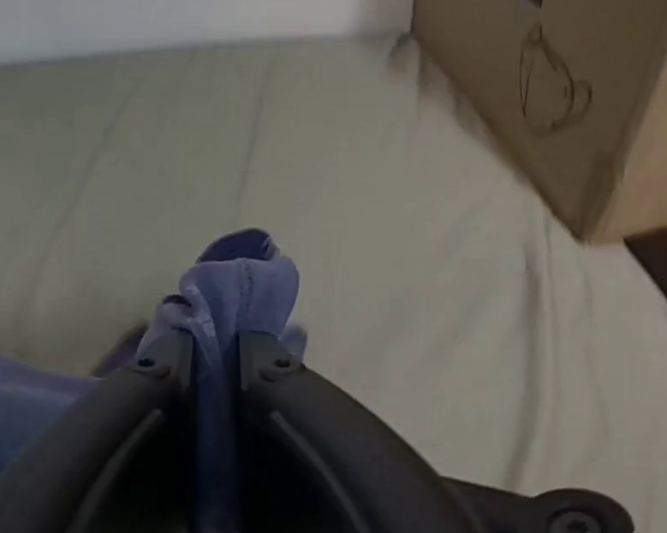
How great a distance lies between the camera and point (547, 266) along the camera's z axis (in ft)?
1.58

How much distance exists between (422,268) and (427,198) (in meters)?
0.10

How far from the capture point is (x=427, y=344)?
41.2cm

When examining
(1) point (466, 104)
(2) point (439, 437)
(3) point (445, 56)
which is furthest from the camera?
(3) point (445, 56)

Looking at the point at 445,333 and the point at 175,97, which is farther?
the point at 175,97

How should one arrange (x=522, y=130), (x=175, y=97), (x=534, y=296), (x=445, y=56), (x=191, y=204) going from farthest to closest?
(x=445, y=56) → (x=175, y=97) → (x=522, y=130) → (x=191, y=204) → (x=534, y=296)

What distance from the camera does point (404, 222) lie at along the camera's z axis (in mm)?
511

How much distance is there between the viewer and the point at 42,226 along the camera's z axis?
44.9 centimetres

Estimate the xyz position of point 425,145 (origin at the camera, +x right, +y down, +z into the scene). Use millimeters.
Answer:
(121, -150, 614)

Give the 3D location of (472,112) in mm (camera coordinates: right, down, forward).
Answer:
(212, -214, 685)

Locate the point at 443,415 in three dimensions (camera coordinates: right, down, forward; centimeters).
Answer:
(8.7, 11.6, 36.9)

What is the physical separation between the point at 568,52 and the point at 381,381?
39.4cm

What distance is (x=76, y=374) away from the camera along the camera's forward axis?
348 mm

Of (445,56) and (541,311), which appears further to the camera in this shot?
(445,56)

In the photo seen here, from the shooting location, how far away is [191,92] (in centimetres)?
66.4

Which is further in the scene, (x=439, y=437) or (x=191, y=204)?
(x=191, y=204)

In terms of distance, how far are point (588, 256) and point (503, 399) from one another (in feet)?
0.70

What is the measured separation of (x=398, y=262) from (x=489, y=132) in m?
0.30

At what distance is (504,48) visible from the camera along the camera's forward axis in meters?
0.59

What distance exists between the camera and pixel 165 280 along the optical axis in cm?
42.7

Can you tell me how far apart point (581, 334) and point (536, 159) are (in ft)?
0.80

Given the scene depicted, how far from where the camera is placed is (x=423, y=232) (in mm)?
505

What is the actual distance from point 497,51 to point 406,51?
244 millimetres
